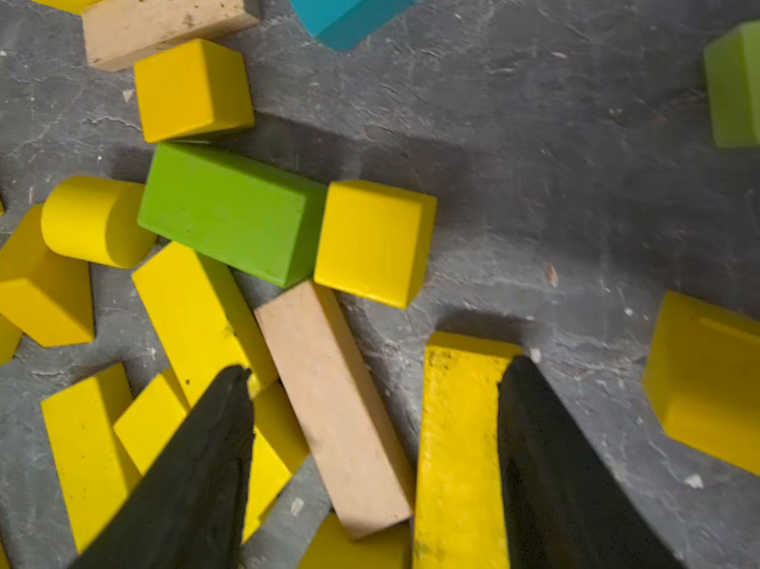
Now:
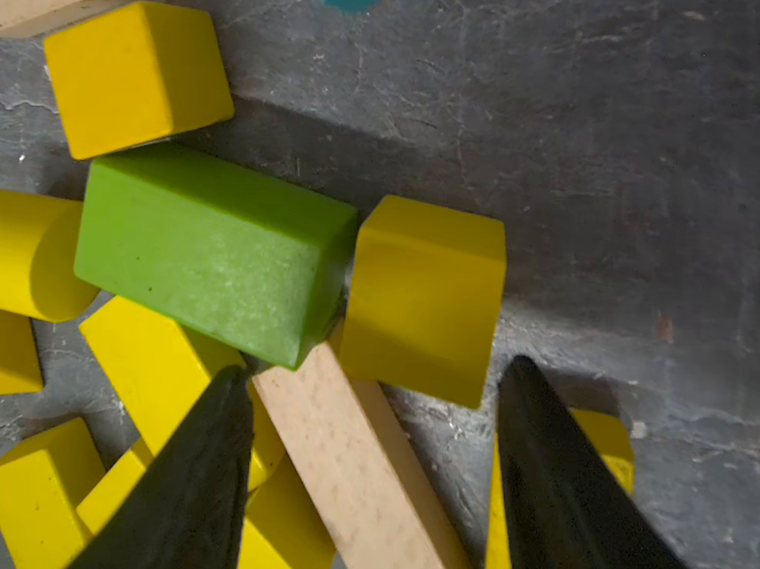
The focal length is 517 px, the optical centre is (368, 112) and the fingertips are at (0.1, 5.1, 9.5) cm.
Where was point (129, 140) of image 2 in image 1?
[186, 127]
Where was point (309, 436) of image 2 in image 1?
[292, 354]
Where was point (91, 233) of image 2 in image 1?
[153, 195]
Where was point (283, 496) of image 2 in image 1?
[273, 403]
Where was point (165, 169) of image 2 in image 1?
[206, 153]
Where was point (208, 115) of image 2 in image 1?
[238, 120]
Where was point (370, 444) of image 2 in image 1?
[337, 361]
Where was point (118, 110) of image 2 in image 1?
[179, 108]
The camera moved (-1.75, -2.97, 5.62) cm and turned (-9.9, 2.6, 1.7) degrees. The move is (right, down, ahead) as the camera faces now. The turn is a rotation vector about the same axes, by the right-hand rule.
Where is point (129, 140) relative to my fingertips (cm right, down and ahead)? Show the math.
In image 1: (186, 127)
Lens distortion: small
With the camera's turn undone = (186, 127) rotated by (9.9, -2.6, -1.7) degrees = (157, 43)
Disparity in y = 43 - 140 = -97 px
Pixels from centre = 43 - 112 = -69 px
Depth = (focal length · move down - pixels from centre · move ahead) / disparity = (517 · (-2.97) - (-69) · 5.62) / (-97) = (-1535.49 - (-387.78)) / (-97) = -1147.71 / (-97) = 11.8 cm
Right of the camera = (x - centre x) · depth / focal length = (129 - 368) · 11.8 / 517 = -5.5 cm
Down from the camera = (y - centre y) · depth / focal length = (140 - 112) · 11.8 / 517 = 0.6 cm
Offset = (right, down, depth) - fingertips = (-5.5, 0.6, 11.8) - (0.1, 5.1, 9.5) = (-5.6, -4.5, 2.3) cm
Between the fingers? no
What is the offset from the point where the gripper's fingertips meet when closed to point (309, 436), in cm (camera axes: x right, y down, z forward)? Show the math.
In image 1: (292, 354)
Lens distortion: small
With the camera's turn undone = (292, 354) rotated by (9.9, -2.6, -1.7) degrees = (279, 256)
Disparity in y = 256 - 436 = -180 px
Pixels from centre = 256 - 112 = 144 px
Depth = (focal length · move down - pixels from centre · move ahead) / disparity = (517 · (-2.97) - 144 · 5.62) / (-180) = (-1535.49 - 809.28) / (-180) = -2344.77 / (-180) = 13.0 cm
Right of the camera ≈ -1.5 cm
Down from the camera ≈ 7.6 cm
Offset = (right, down, depth) - fingertips = (-1.5, 7.6, 13.0) - (0.1, 5.1, 9.5) = (-1.6, 2.5, 3.5) cm
Between the fingers? no
